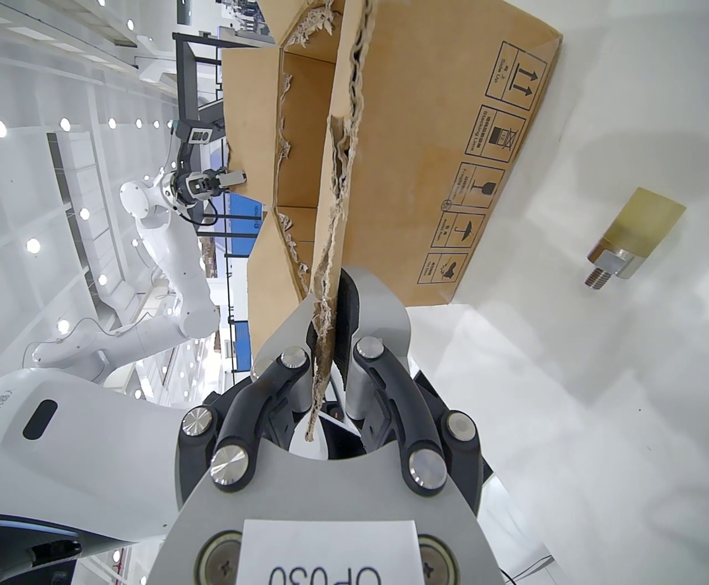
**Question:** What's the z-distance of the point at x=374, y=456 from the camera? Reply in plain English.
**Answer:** It's about 61 millimetres away.

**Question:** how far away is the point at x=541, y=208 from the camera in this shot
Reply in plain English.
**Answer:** 188 millimetres.

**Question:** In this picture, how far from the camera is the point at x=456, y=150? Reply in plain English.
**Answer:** Looks like 181 millimetres.

